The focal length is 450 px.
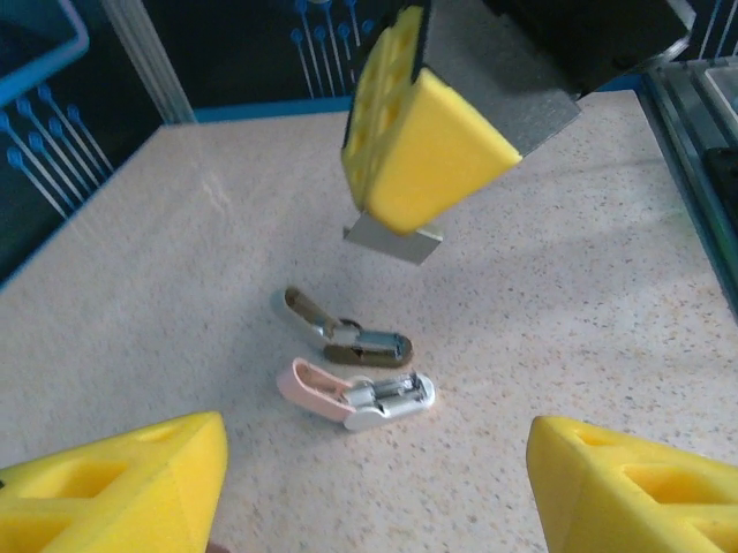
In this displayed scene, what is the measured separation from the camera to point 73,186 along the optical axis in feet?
2.027

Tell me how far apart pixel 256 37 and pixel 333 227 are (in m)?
0.394

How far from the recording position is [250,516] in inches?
11.10

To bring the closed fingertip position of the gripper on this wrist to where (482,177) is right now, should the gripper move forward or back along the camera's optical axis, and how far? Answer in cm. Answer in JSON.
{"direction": "forward", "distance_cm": 2.3}

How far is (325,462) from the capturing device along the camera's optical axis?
29.8 centimetres

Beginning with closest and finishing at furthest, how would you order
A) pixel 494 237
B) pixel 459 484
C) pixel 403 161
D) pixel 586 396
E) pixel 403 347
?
pixel 403 161 → pixel 459 484 → pixel 586 396 → pixel 403 347 → pixel 494 237

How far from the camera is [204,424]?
8.4cm

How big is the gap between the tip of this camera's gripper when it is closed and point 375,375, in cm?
24.9

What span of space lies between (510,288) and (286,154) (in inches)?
14.28

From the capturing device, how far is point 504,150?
0.113 m

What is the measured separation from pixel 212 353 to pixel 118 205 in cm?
32.7

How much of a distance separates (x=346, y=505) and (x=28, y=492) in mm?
245

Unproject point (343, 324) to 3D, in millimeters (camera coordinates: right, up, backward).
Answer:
(-20, -37, -348)

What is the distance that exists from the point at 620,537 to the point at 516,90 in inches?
4.08

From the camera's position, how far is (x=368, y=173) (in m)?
0.122

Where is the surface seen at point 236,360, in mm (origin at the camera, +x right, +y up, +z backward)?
(-109, -70, -372)

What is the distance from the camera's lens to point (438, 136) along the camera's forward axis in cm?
11.1

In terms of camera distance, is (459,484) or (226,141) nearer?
(459,484)

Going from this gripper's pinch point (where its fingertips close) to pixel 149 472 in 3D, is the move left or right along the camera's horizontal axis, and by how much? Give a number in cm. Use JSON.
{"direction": "left", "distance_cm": 3.4}

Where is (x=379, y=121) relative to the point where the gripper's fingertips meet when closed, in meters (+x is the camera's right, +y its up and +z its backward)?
(0.002, 0.077, -0.030)

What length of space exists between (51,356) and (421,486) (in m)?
0.360

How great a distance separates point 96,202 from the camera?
1.983 ft

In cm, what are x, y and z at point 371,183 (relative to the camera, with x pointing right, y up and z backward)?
(0.1, 2.4, -11.7)

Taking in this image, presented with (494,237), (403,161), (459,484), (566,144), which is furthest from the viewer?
(566,144)

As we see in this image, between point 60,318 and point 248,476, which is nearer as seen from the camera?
point 248,476

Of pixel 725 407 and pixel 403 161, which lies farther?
pixel 725 407

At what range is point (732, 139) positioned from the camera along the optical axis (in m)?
0.450
